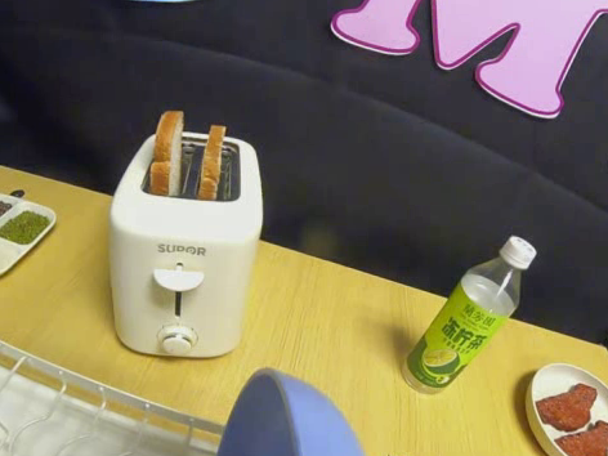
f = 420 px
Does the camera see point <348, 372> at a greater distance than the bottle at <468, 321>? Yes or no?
Yes

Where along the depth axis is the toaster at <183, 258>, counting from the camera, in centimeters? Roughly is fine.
29 cm

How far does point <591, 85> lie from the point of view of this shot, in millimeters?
481 mm

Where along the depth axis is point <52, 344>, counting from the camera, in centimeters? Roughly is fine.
33 cm

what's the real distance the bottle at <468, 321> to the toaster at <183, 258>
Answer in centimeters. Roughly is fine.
25 cm

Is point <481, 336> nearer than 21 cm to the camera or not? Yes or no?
No

